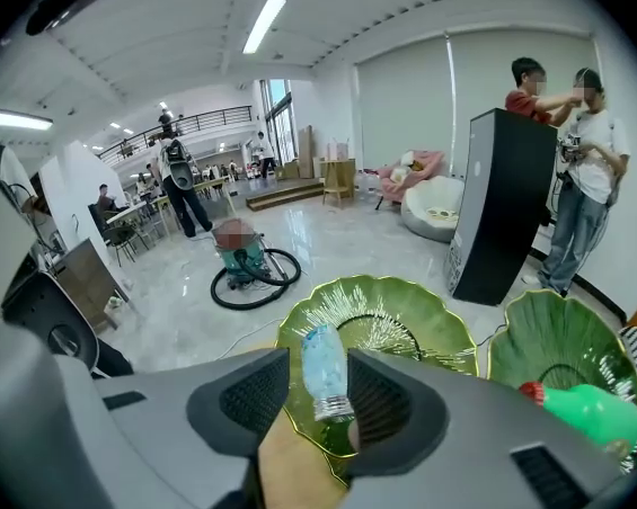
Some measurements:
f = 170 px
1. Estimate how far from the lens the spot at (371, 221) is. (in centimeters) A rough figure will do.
Approx. 206 cm.
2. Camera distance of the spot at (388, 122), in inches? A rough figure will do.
Approx. 90 in.
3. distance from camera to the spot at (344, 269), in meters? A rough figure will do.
Approx. 1.29 m.
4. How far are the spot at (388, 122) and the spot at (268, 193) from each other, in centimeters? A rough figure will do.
Approx. 257 cm.
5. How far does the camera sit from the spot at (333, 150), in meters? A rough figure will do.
Approx. 2.18 m.
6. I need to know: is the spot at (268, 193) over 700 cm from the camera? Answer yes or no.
No.
